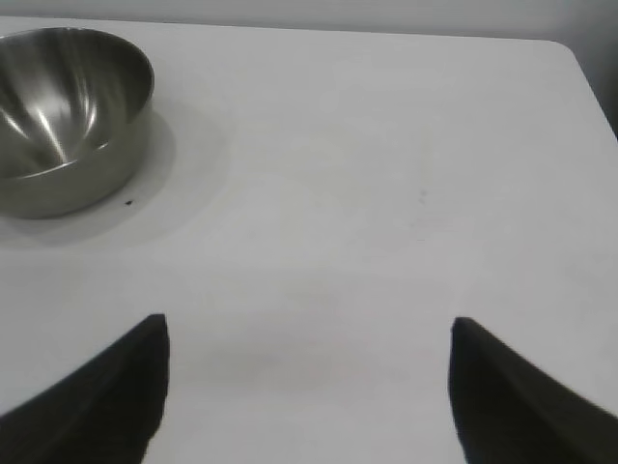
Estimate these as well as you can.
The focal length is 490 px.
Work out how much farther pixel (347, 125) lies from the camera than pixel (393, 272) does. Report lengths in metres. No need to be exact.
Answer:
0.12 m
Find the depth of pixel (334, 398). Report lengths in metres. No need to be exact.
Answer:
0.33 m
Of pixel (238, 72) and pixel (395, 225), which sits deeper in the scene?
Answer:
Pixel (238, 72)
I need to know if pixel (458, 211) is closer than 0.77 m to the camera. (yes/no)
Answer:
Yes
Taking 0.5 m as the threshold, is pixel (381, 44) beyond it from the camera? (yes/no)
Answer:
Yes
